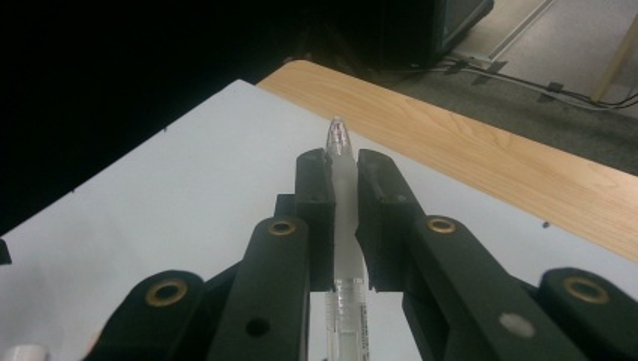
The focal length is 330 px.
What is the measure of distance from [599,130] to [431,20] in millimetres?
749

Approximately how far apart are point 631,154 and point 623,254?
1199 millimetres

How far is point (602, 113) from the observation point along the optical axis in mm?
1232

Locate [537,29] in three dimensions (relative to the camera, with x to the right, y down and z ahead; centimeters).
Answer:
(113.2, -77.9, 167.3)

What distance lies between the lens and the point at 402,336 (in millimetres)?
216

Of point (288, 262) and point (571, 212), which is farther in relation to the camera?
point (571, 212)

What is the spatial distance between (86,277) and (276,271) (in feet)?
1.029

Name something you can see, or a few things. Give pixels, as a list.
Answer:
- clear pen (342, 181)

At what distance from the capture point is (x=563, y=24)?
166.2 cm

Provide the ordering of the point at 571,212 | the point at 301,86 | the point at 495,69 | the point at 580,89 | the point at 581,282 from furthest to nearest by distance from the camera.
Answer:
the point at 495,69 > the point at 580,89 > the point at 301,86 > the point at 571,212 > the point at 581,282

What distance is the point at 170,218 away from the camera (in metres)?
0.320

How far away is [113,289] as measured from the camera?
10.96 inches

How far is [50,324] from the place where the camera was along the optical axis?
268 millimetres

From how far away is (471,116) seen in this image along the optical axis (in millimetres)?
1335

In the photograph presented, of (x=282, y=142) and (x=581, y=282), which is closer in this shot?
(x=581, y=282)

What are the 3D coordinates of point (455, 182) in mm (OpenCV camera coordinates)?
(121, 2, 289)

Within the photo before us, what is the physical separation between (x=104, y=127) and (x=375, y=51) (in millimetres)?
1193

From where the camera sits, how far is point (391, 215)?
0.078 m
